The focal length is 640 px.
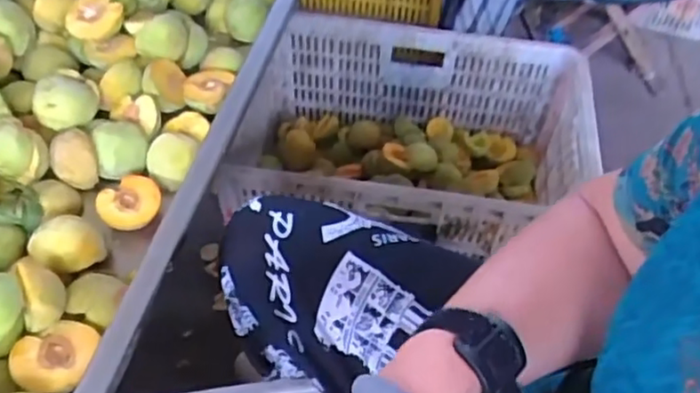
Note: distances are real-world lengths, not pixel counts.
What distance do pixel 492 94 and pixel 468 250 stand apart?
1.032 feet

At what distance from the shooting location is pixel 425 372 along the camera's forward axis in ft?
0.992

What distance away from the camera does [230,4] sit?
31.29 inches

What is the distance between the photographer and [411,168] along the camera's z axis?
987 millimetres

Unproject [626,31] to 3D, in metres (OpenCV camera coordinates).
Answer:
(0.561, -0.334, 1.273)

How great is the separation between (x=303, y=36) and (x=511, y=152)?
0.407 m

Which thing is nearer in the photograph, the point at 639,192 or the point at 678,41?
the point at 639,192

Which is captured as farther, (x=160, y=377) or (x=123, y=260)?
(x=160, y=377)

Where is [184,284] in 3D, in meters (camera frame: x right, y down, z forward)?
(-0.269, 0.144, 1.045)

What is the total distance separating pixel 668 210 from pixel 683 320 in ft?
0.266

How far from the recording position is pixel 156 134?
0.658 metres

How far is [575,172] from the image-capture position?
90.2 cm

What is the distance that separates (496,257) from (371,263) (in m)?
0.145

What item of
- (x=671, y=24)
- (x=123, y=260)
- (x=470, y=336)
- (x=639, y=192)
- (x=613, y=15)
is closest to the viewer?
(x=470, y=336)

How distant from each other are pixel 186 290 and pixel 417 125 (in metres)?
0.482

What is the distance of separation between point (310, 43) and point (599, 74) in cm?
61.9

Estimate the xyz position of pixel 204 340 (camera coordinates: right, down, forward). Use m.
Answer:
(-0.227, 0.224, 0.997)

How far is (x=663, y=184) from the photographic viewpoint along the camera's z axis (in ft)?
1.067

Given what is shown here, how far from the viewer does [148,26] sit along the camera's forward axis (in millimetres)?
692

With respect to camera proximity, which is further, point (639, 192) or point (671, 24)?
point (671, 24)

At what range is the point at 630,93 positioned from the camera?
1.297 meters

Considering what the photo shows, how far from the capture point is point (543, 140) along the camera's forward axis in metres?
1.110

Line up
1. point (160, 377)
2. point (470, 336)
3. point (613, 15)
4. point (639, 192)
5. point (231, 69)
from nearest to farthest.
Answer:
point (470, 336) < point (639, 192) < point (231, 69) < point (160, 377) < point (613, 15)
